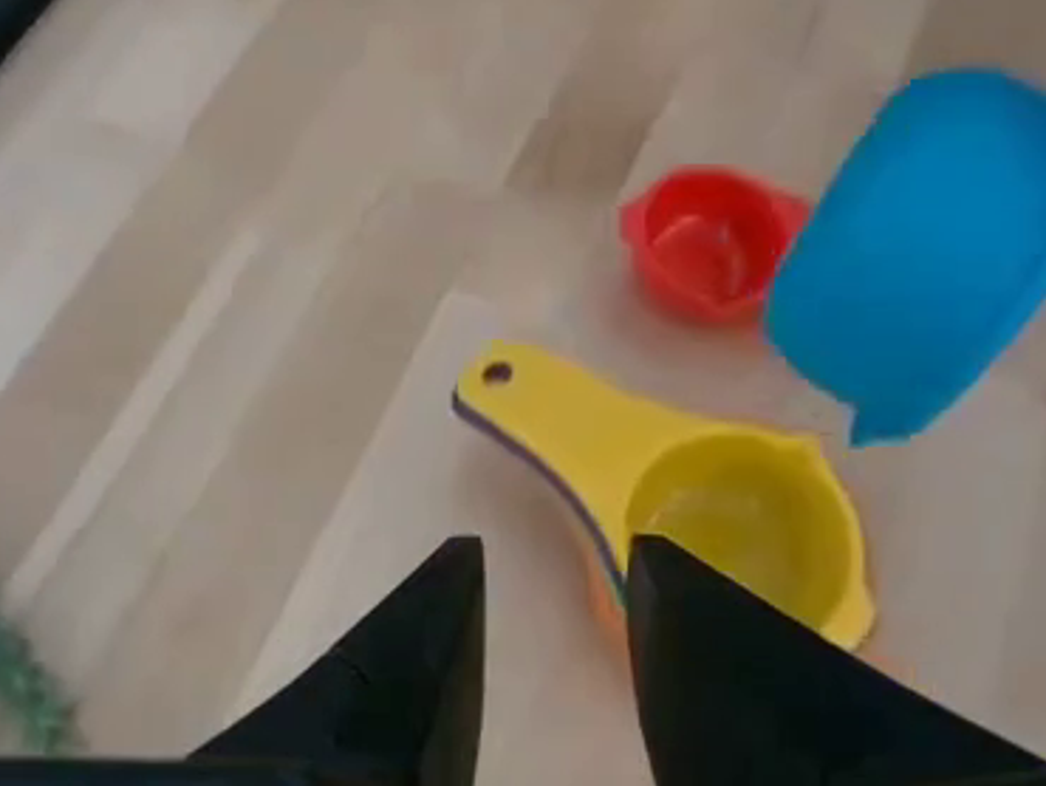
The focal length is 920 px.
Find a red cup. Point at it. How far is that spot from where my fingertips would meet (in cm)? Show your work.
Where the fingertips would meet: at (551, 571), depth ≈ 11.0 cm
Red cup: at (713, 227), depth ≈ 37.1 cm
Ahead = object depth − fingertip depth = 37.1 − 11.0 = 26.1 cm
Right of the fingertips ≈ 9.0 cm
Down from the fingertips ≈ -9.4 cm
Straight-line distance = √(ahead² + right² + down²) = √(26.1² + 9.0² + (-9.4)²) = 29.2 cm
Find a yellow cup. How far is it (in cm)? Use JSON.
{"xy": [713, 484], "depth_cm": 29.3}
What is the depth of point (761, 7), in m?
0.434
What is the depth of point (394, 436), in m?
0.351
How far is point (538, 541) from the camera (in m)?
0.334
